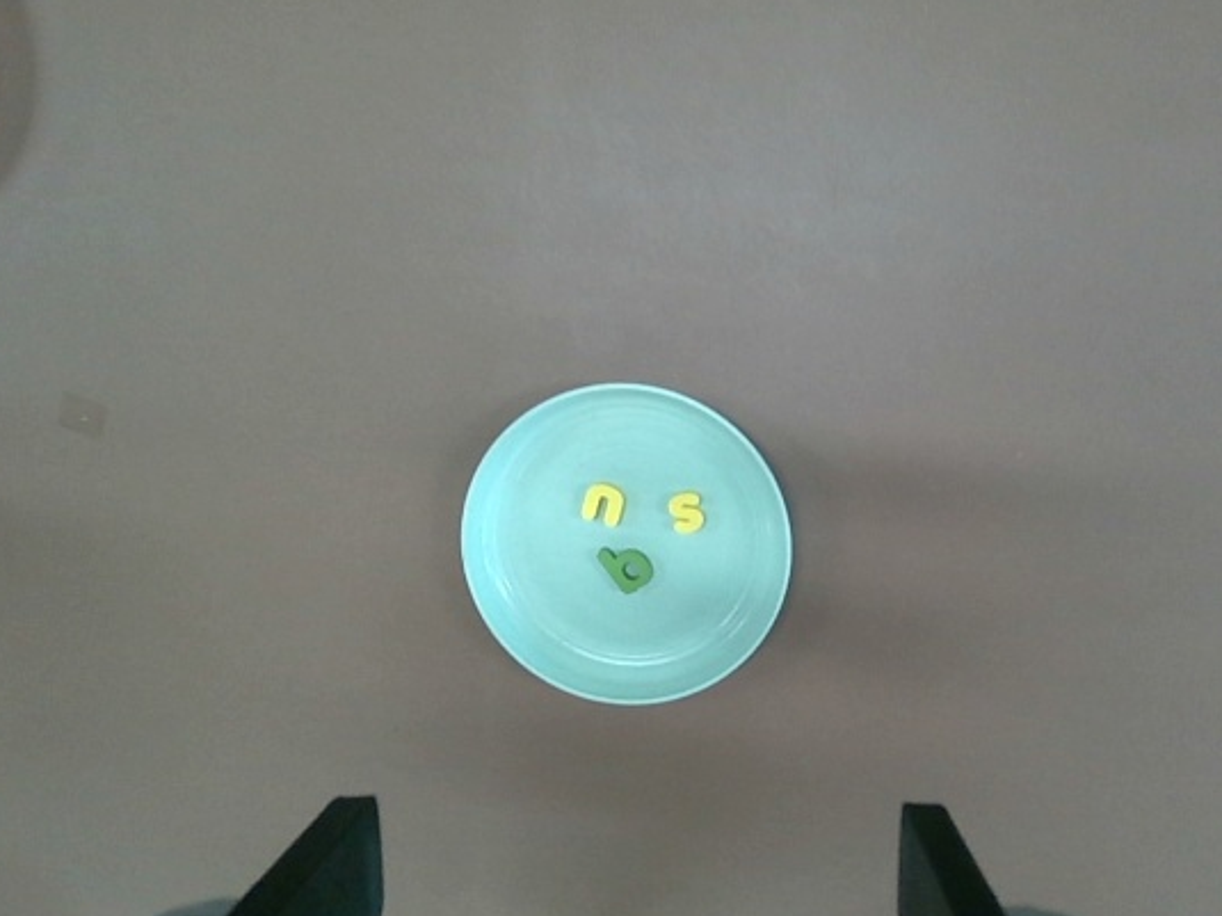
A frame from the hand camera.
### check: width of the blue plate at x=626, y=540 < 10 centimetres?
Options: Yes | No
No

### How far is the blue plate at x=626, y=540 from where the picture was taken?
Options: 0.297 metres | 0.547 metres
0.547 metres

